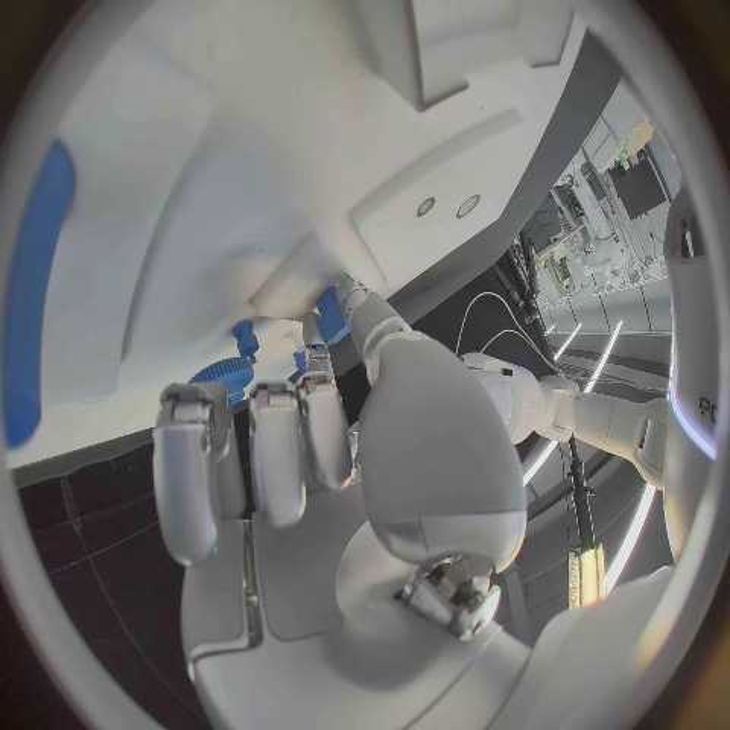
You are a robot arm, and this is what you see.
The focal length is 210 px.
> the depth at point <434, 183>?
about 3.5 inches
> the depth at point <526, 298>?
about 21.5 inches
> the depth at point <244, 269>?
about 3.3 inches
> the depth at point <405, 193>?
about 3.5 inches
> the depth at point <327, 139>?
about 2.1 inches
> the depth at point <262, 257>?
about 3.4 inches
